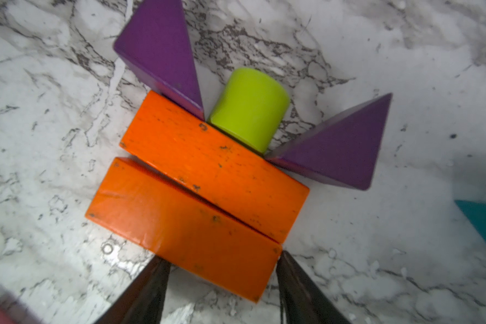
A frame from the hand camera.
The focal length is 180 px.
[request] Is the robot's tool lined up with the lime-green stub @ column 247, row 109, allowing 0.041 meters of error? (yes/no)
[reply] No
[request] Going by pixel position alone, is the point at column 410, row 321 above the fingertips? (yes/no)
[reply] No.
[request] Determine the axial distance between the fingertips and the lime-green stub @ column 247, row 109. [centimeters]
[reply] Something like 2.4 centimeters.
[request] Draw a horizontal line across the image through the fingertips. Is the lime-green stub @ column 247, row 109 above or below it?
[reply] The lime-green stub @ column 247, row 109 appears above the fingertips in the image.
